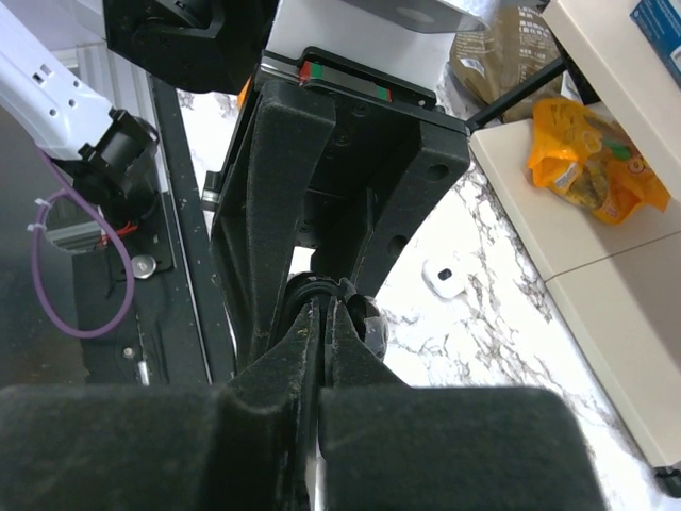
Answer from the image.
Q1. Need to know if point (338, 76) is further from the camera than point (106, 215). (Y/N)
A1. N

Q2. How far away does point (351, 449) sit from the point where this was shot (mm)? Leave out the unit.
A2. 31

Q3. Estimate how far point (106, 215) lies from point (355, 382) in the physical scene. (in mm) Leave out the unit.
A3. 486

